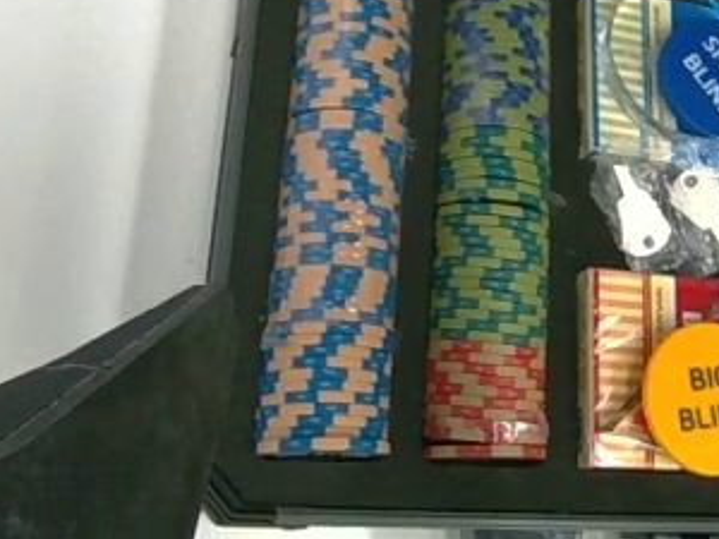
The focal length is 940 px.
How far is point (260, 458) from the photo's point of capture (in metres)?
0.28

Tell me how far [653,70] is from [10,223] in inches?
8.98

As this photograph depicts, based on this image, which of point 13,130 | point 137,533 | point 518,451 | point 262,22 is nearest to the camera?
point 137,533

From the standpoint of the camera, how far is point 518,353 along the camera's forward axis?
29.0 centimetres

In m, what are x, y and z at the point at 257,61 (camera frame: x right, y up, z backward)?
(-0.033, 0.068, -0.308)

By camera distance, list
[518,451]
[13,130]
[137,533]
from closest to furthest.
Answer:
1. [137,533]
2. [518,451]
3. [13,130]

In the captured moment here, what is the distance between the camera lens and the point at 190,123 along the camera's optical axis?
1.156 ft

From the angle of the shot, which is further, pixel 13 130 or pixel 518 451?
pixel 13 130

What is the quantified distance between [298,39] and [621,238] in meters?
0.13

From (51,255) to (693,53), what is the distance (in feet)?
0.77

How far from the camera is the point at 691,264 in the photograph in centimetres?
32.1

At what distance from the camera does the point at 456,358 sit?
291 millimetres

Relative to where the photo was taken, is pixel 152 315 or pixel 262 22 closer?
pixel 152 315

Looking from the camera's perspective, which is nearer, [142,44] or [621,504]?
[621,504]

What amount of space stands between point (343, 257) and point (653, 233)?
0.11 metres

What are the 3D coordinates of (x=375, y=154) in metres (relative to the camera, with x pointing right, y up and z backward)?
(0.005, 0.036, -0.293)

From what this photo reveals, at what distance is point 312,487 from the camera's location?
283 mm

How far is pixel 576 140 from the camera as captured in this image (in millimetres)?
325

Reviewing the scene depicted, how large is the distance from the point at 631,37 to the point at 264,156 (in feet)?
0.45

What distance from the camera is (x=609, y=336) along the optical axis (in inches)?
11.97

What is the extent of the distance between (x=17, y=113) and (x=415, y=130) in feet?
0.46

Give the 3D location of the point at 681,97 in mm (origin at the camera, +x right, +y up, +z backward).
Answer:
(114, 61, -316)

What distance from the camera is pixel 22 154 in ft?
1.11
